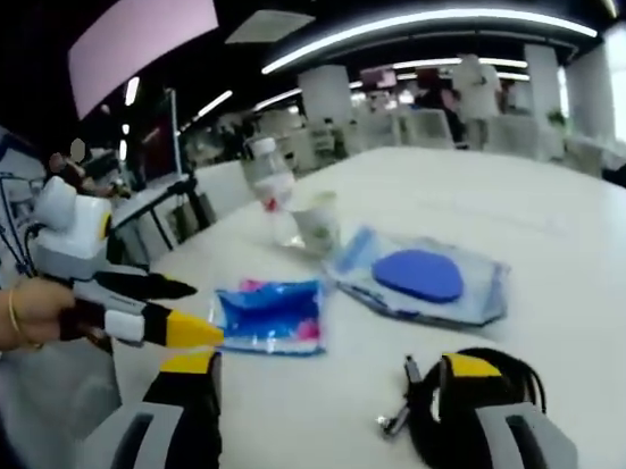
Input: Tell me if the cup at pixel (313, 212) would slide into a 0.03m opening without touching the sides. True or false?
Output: False
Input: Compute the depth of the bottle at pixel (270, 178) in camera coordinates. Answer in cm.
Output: Approx. 34.4cm
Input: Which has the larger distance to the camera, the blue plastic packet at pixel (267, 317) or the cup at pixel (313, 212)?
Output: The cup
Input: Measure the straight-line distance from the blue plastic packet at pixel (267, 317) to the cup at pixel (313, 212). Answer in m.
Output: Approx. 0.139m
